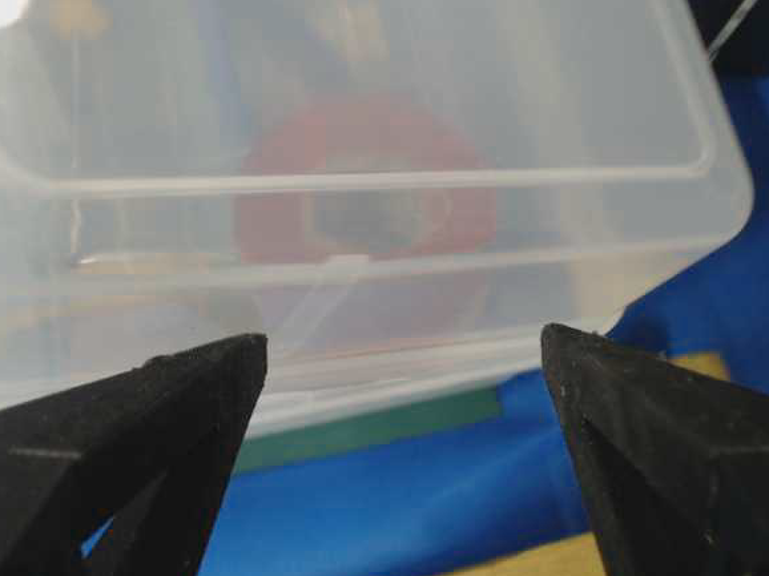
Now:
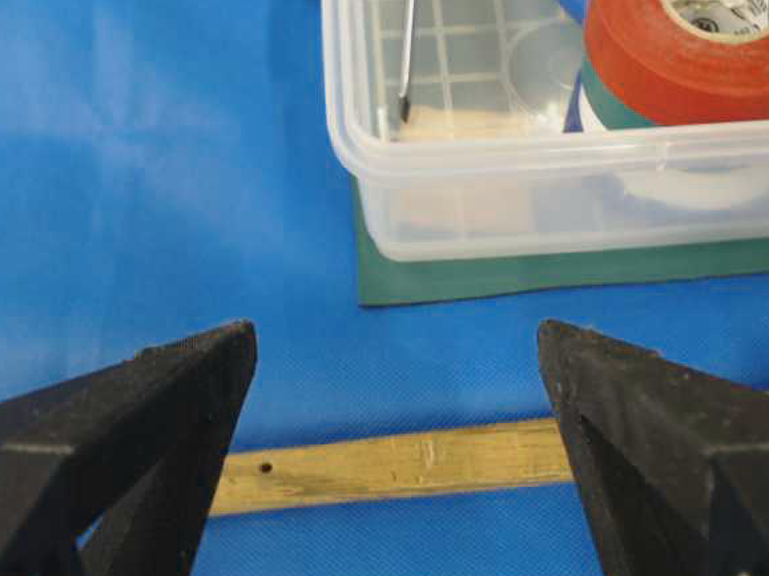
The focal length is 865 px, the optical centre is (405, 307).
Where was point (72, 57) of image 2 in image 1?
out of view
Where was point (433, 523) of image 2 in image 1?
out of view
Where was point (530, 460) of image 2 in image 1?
out of view
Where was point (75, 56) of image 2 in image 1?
out of view
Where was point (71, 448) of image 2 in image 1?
on the gripper
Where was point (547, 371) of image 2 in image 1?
on the gripper
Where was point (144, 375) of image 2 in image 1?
on the gripper
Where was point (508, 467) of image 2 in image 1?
out of view
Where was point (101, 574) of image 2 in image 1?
on the gripper
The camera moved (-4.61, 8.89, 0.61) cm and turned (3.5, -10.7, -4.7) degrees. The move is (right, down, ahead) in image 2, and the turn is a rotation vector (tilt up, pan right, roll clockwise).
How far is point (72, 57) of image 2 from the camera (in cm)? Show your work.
In image 1: out of view, so can't triangulate
Depth by eye ≈ 35.2 cm
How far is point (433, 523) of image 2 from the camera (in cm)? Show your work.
In image 1: out of view, so can't triangulate
Depth by eye ≈ 26.7 cm
